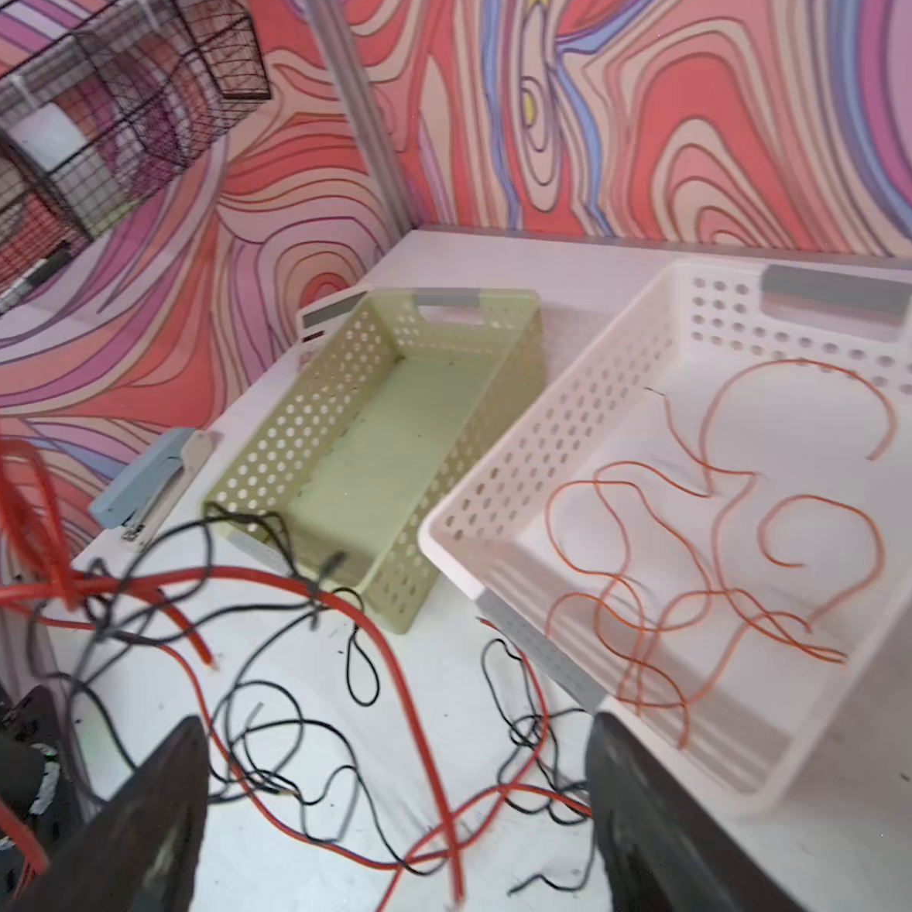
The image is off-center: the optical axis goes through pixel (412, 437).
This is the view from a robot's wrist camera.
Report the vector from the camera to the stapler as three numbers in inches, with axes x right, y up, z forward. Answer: (-11.2, -2.4, 23.2)
